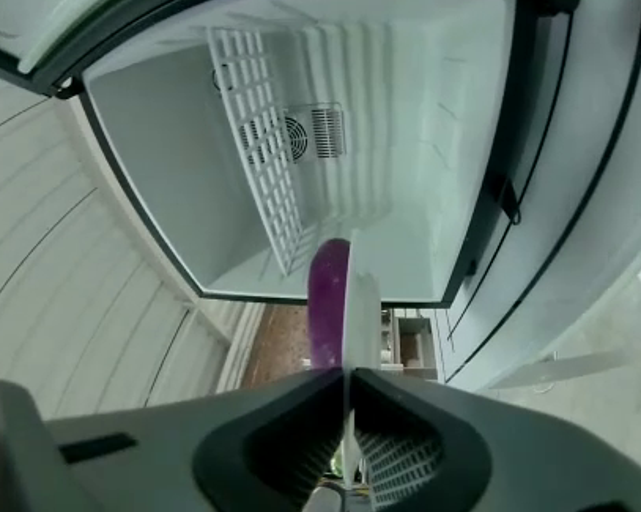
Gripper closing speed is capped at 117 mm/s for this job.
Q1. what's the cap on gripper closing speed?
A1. The closing speed is capped at 117 mm/s.

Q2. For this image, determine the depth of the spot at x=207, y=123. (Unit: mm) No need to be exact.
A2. 370 millimeters

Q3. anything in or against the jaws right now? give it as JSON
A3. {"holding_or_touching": "appears to be a thin white piece between the jaws, with a smooth purple object right beside it", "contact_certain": false}

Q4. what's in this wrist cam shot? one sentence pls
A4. A gripper is in front of an open, mostly empty fridge-like compartment with a white rack inside, and a smooth purple object and a thin white piece are near the gripper tips.

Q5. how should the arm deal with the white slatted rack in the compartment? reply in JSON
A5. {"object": "white slatted rack", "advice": "approach slowly, keep the jaws from snagging in the openings, and avoid pushing hard on it since it sits at a tilt"}

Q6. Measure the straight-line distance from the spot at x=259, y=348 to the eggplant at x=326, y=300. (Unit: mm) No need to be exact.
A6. 3371 millimeters

